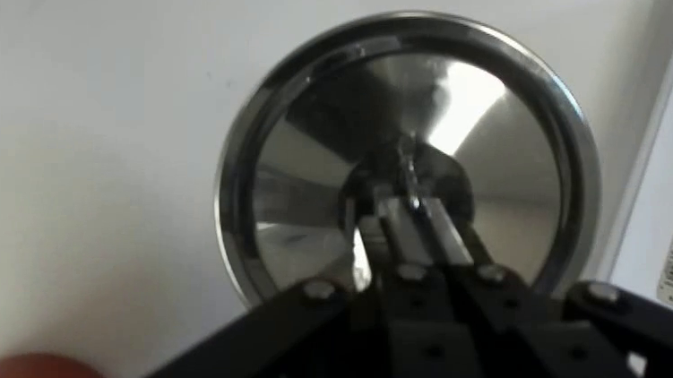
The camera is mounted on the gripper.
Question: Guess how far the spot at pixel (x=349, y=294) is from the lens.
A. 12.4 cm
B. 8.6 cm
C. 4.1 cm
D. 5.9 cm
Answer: A.

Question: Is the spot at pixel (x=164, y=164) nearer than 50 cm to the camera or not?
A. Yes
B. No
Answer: A.

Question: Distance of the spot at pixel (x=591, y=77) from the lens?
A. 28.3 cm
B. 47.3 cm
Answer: A.

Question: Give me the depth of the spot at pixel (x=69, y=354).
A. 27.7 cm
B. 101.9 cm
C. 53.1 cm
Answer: A.

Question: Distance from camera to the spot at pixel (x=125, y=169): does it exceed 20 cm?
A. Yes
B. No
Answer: A.

